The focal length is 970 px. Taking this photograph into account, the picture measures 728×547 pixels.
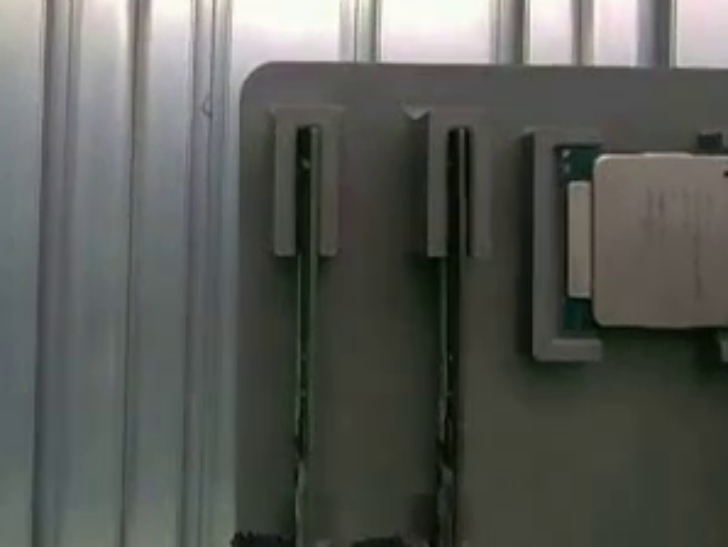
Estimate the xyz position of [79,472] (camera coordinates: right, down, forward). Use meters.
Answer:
(-0.076, 0.053, 0.253)

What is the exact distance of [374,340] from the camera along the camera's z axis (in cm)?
24.9

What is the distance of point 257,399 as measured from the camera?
248mm

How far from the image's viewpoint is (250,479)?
0.817 feet

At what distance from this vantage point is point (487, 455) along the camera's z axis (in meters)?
0.254

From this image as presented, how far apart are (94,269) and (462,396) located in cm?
10.1

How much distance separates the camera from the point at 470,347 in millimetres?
252

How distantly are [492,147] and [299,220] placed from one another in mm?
57

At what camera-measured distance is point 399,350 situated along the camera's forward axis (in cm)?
25.0

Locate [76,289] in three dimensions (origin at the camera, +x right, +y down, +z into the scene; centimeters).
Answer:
(-7.6, 0.4, 25.0)

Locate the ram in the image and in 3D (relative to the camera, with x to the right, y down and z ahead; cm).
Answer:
(306, 347), at (-1.5, 1.9, 24.5)

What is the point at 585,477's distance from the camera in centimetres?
25.7

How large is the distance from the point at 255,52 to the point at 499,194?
7.4cm

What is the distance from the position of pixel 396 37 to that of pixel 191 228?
74 millimetres

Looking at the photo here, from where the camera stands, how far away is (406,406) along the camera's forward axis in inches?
9.88
